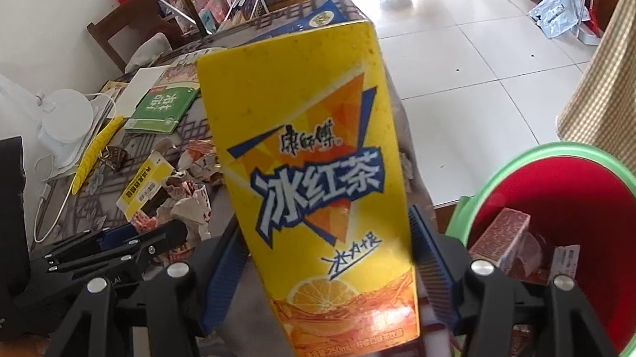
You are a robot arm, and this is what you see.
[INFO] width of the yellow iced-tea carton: 54 mm
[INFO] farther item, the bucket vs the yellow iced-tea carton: the bucket
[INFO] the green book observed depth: 574 mm
